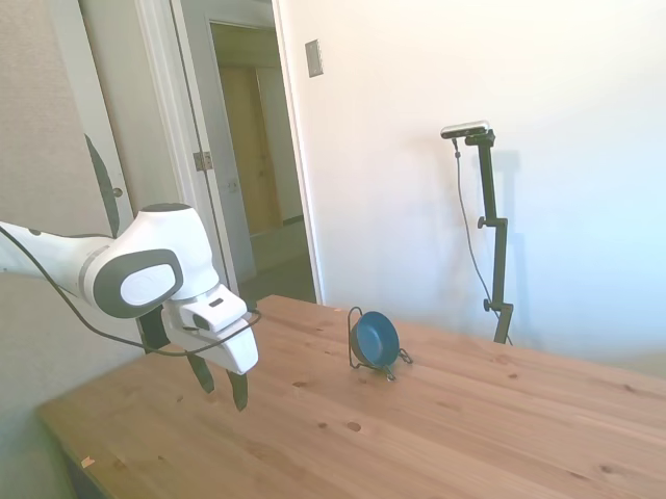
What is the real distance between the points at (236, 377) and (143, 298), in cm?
20.9
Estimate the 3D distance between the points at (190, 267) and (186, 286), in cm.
2.8
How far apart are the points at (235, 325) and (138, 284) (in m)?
0.15
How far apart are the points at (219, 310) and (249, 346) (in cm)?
7.1
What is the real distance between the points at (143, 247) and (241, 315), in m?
0.17
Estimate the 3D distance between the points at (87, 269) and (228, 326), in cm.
19.6
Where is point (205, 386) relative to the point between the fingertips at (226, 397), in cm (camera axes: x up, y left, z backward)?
1.6, 4.0, -1.2
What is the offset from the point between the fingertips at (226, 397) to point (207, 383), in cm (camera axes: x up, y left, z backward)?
2.0, 3.7, -1.5
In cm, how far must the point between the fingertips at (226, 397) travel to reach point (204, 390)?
4.5
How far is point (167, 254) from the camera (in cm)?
54.3
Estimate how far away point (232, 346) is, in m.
0.59
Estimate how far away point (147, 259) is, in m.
0.52
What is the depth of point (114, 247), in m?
0.53
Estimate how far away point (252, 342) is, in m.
0.61
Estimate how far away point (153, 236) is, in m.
0.55
